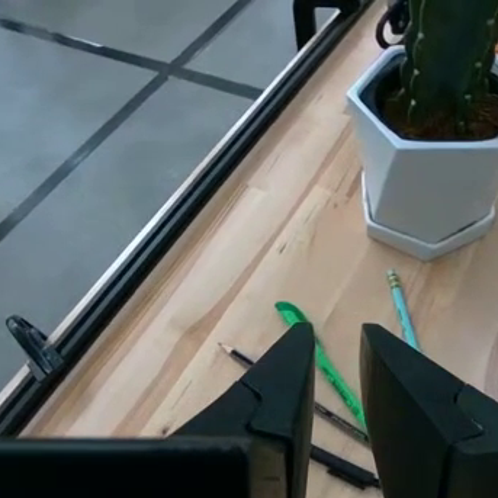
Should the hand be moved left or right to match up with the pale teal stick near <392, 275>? right
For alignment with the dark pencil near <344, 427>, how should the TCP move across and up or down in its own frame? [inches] right by 0.9, down by 7.5
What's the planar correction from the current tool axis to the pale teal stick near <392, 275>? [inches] right by 2.9, down by 4.0
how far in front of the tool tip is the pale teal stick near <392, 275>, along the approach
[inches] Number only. 12.1
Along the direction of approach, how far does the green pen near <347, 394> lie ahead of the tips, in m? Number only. 0.224
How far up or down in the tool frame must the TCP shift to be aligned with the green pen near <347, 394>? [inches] down by 6.7
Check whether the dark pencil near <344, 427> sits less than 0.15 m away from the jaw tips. Nope
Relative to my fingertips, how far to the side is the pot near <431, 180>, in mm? right by 89
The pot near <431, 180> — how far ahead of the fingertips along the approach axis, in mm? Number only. 263
